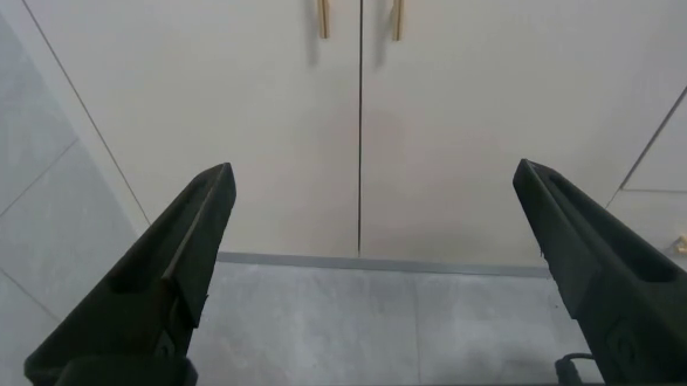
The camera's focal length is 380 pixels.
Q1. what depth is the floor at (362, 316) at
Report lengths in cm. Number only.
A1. 75

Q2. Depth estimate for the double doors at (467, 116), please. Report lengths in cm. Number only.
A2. 50

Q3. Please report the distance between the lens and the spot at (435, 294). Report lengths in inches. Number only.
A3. 31

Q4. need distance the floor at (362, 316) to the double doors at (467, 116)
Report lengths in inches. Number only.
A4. 18

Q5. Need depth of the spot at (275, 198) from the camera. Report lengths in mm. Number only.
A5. 626

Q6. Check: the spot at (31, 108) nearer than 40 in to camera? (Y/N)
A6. Y

